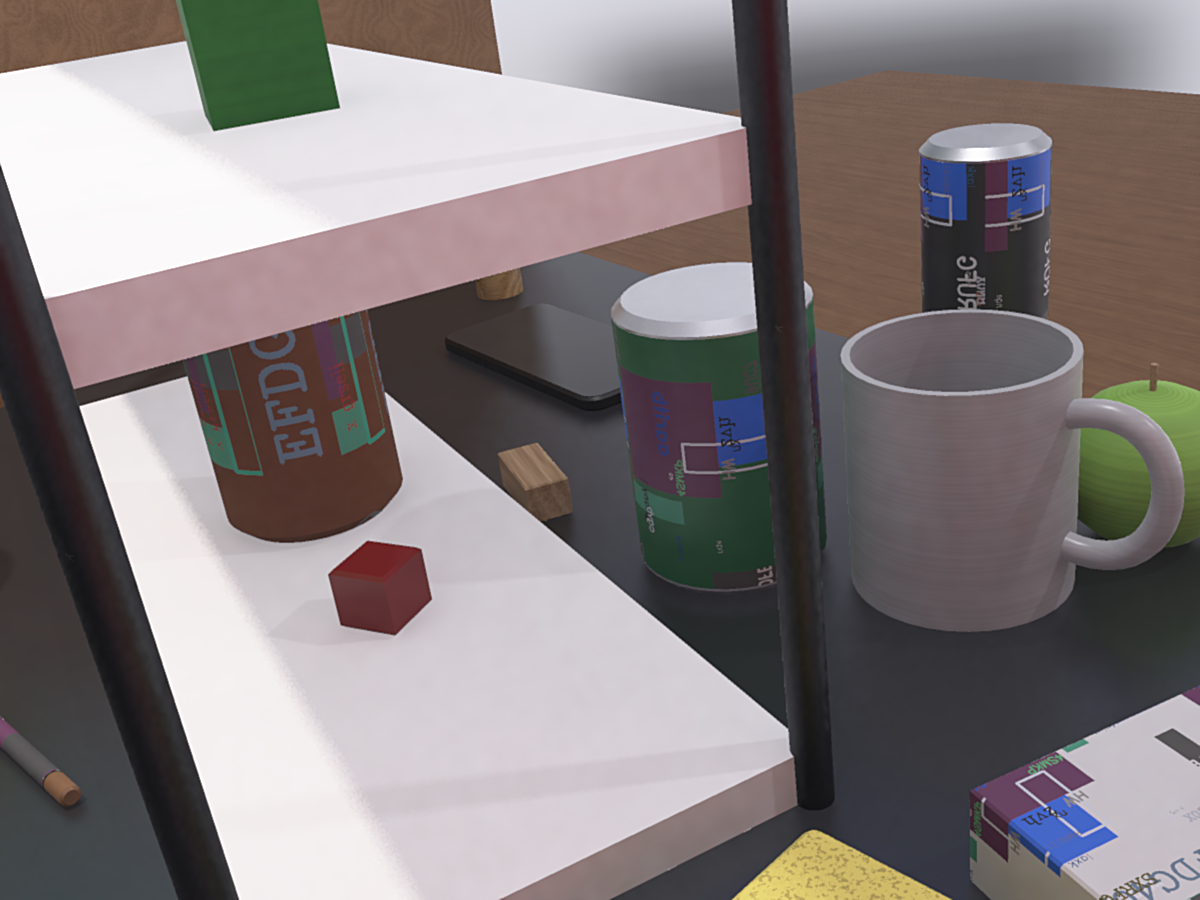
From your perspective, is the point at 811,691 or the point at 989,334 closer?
the point at 811,691

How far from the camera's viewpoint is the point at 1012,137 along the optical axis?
0.517 m

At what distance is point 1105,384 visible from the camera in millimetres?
2711

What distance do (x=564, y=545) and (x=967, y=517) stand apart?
155 millimetres

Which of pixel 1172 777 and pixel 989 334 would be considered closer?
pixel 1172 777

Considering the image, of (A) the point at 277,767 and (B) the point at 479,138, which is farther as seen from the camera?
(A) the point at 277,767

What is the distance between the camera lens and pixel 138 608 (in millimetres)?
253

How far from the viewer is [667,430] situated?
454 millimetres

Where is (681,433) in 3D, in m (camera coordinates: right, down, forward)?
(0.029, -0.006, 0.451)

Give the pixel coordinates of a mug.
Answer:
(981,469)

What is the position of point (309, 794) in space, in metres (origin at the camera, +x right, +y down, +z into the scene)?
(-0.086, 0.102, 0.376)

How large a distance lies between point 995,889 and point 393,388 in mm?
478

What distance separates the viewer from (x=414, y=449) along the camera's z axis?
0.597m

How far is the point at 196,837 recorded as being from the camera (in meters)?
0.273

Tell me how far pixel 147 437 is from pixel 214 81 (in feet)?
1.046

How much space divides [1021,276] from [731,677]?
0.717 feet

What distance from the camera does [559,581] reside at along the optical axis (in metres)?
0.470

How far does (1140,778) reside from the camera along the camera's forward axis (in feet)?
1.046
